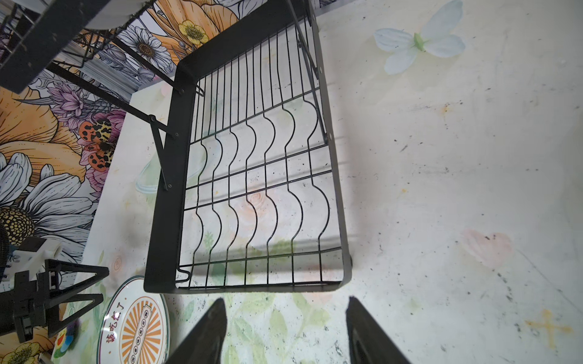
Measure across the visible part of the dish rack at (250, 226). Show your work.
Actual size: about 41.3 cm
Opposite edges: (243, 18), (248, 291)
Size in pixels = sqrt((248 - 243)^2 + (291 - 18)^2) = 273 px
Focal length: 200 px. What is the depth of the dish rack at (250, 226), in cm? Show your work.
Depth = focal length * actual size / size in pixels = 200 * 41.3 / 273 = 30.3 cm
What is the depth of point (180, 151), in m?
0.379
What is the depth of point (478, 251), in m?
0.197
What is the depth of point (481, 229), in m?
0.200
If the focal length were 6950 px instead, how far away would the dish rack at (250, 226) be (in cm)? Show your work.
Depth = focal length * actual size / size in pixels = 6950 * 41.3 / 273 = 1051.4 cm
